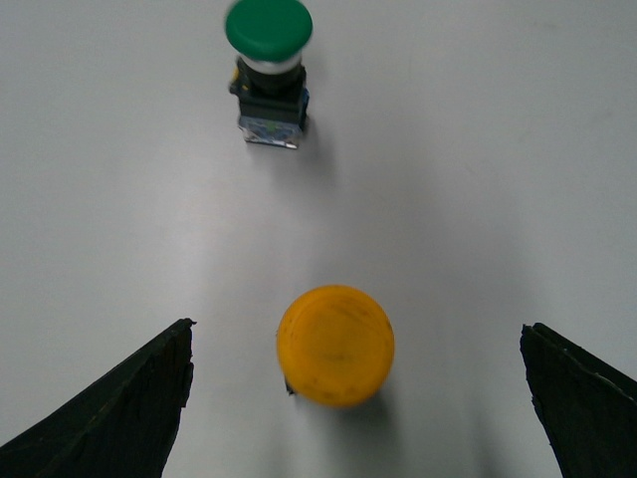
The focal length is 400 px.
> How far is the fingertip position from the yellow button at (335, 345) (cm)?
2.2 cm from the fingertips.
